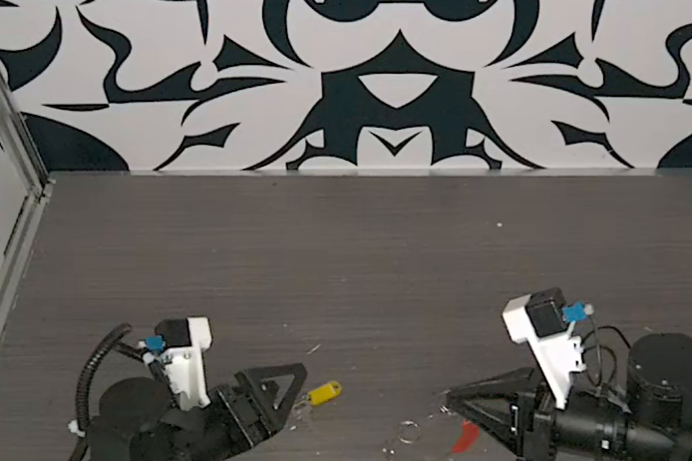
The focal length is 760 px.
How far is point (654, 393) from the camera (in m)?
0.551
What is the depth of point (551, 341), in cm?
60.9
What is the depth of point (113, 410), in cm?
61.3
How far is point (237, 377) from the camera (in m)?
0.717
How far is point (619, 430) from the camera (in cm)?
61.1
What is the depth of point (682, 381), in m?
0.537
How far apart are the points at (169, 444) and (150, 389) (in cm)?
5.0
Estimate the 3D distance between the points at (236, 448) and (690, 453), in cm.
39.7
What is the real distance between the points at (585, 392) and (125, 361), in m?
0.420
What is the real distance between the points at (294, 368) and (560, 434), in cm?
27.1
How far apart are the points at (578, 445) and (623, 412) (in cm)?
4.6
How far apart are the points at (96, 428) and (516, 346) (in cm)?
34.3
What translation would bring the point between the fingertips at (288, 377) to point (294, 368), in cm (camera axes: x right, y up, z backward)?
1.0, 1.5, 3.6
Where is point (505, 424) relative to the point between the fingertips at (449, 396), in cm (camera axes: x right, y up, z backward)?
4.8, -2.3, 1.2
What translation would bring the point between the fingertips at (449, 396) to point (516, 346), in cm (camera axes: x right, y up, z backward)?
4.8, 5.3, 6.2
